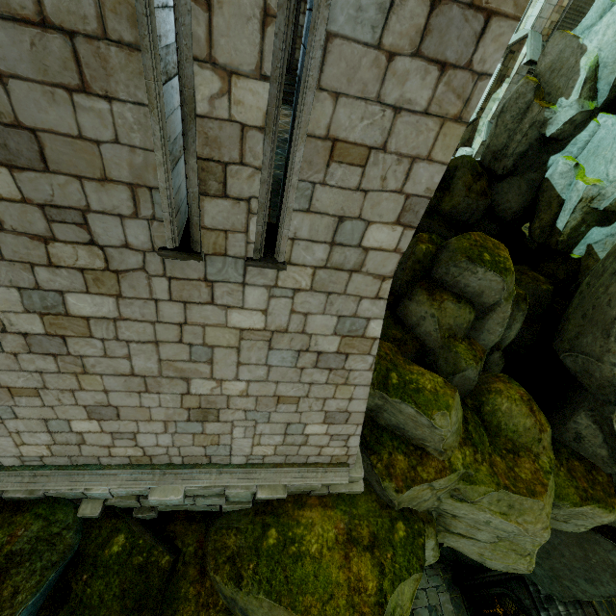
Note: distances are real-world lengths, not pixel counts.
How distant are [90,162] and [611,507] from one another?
43.0 ft

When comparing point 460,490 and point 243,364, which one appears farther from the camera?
point 460,490

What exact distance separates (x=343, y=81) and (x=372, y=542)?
26.3 feet

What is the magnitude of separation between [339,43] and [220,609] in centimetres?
867

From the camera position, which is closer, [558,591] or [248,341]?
[248,341]

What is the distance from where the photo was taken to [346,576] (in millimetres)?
6035

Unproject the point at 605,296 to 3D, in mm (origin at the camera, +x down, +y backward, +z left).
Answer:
(-303, -8422, -8146)

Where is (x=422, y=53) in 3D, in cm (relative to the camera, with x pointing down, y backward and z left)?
(-201, -243, -90)

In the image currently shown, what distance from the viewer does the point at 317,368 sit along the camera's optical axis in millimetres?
4891

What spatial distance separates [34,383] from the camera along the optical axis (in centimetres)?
444

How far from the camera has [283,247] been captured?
3588mm

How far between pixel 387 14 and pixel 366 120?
2.25 ft

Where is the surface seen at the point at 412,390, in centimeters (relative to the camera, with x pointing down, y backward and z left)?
(200, -748, -254)

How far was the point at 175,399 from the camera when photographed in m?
4.95

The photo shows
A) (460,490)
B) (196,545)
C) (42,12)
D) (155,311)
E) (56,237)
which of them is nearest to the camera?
(42,12)

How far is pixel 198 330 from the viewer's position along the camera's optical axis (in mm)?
4207

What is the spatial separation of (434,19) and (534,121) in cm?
1382

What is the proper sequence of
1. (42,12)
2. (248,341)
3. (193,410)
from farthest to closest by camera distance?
(193,410) → (248,341) → (42,12)

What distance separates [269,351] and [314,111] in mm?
3097

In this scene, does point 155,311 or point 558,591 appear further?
point 558,591

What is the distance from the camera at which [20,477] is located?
5445 mm

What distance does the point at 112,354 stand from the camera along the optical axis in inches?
169

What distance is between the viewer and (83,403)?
15.6 feet
